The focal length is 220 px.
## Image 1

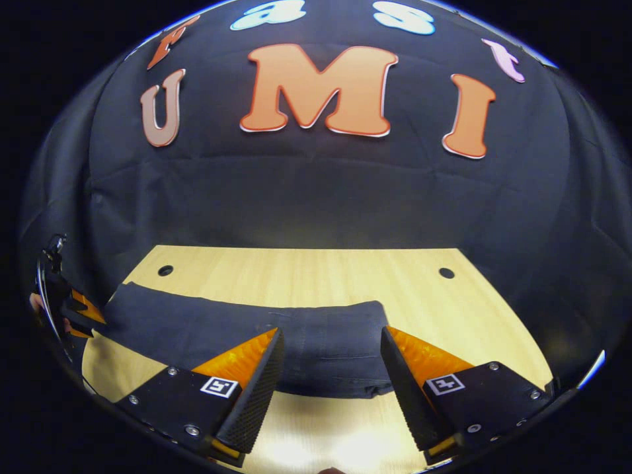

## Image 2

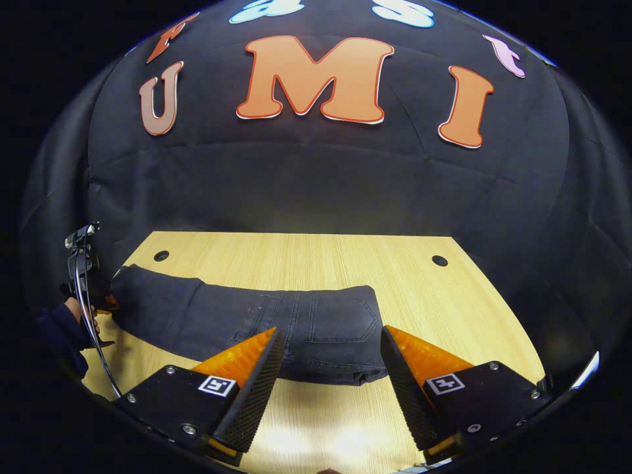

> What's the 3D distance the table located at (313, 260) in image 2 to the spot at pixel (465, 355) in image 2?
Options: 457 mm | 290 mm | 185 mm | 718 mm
457 mm
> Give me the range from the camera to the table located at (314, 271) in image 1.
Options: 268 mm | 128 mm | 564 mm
564 mm
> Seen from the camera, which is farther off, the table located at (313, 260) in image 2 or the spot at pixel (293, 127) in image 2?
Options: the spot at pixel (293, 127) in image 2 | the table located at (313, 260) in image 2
the table located at (313, 260) in image 2
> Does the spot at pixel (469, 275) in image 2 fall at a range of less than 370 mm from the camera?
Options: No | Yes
No
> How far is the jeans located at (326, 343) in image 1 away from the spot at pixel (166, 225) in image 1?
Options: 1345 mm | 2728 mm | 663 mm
663 mm
